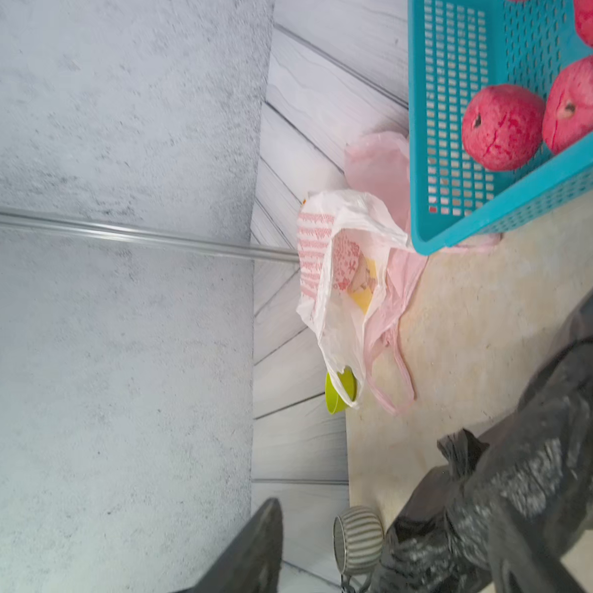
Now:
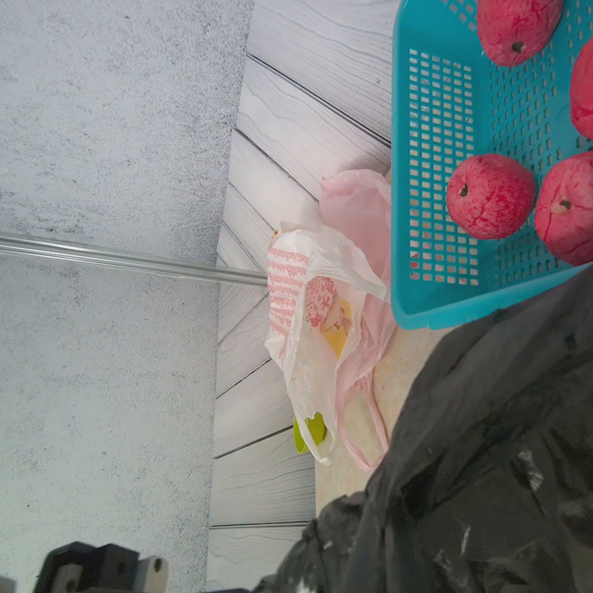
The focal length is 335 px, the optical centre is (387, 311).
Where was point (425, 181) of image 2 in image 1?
[442, 122]
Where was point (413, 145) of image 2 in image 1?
[430, 89]
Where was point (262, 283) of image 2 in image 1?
[293, 259]
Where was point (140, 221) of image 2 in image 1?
[182, 200]
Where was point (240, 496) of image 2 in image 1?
[279, 454]
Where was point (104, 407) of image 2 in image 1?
[157, 370]
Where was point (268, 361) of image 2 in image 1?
[301, 330]
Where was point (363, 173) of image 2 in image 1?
[384, 135]
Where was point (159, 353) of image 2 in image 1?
[202, 323]
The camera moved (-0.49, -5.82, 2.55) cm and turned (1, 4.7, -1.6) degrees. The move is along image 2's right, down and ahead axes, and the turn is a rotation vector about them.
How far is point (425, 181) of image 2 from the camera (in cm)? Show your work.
Same point in image 1: (442, 122)
Lens distortion: small, but non-square pixels can throw off triangulation
Depth ≈ 33.4 cm
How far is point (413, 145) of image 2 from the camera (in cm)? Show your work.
Same point in image 1: (430, 89)
Lens distortion: small, but non-square pixels can throw off triangulation
Depth ≈ 33.5 cm
